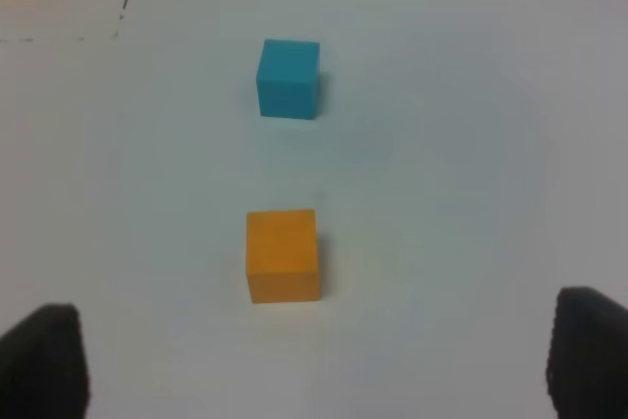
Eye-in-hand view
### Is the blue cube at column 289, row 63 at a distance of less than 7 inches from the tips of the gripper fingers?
nope

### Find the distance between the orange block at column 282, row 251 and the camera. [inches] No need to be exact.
14 inches

